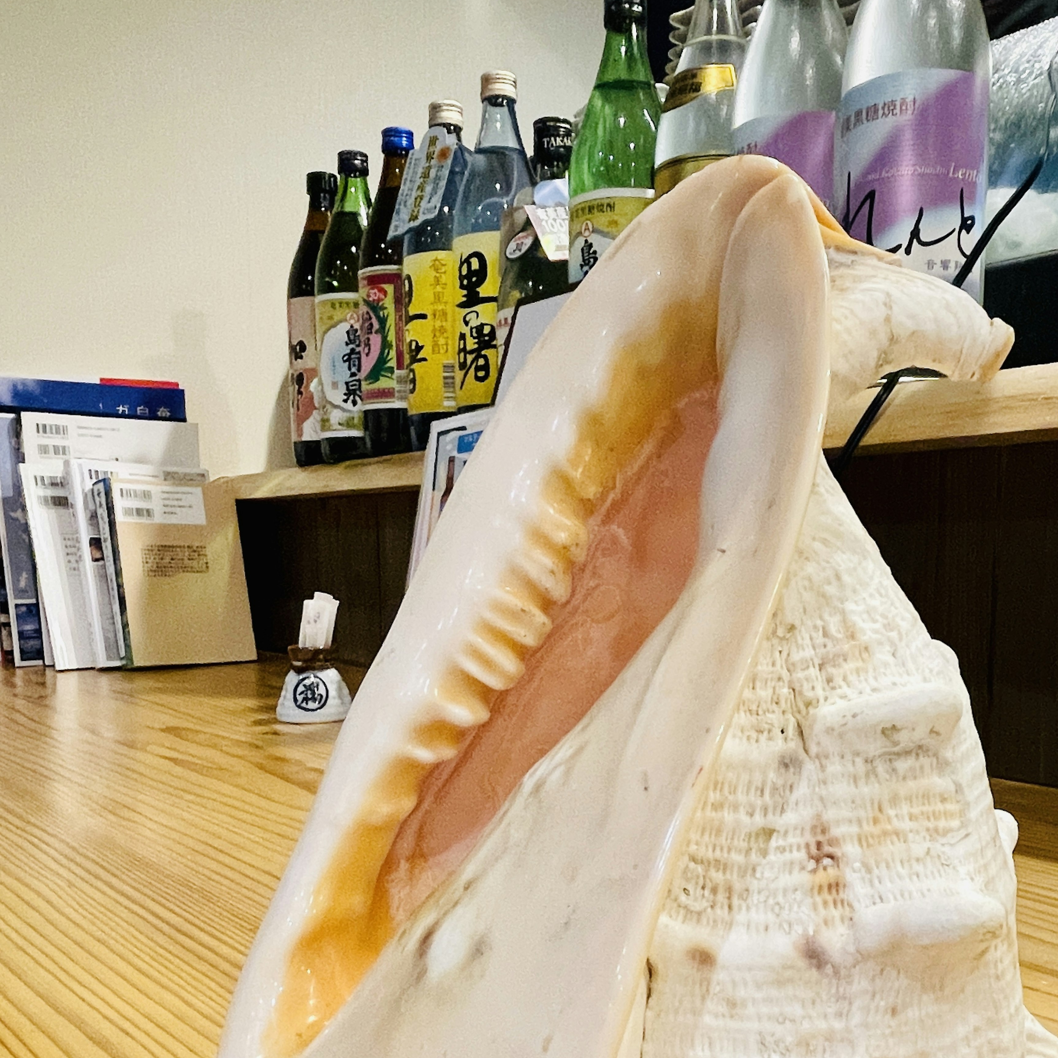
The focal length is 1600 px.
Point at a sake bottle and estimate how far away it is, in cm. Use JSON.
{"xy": [434, 274], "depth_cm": 130.3}
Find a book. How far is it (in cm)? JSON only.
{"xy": [175, 570], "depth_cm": 162.7}
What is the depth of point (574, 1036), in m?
0.543
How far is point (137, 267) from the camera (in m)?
1.737
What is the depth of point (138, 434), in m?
1.691
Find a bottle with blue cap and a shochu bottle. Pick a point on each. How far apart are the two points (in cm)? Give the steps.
Bottle with blue cap: pixel (385, 306), depth ≈ 140.7 cm
Shochu bottle: pixel (341, 316), depth ≈ 148.7 cm
Gap in the image plane ≈ 5.3 cm
Depth gap = 148.7 − 140.7 = 8.0 cm
Straight-line distance = √(gap in the image plane² + depth gap²) = √(5.3² + 8.0²) = 9.6 cm
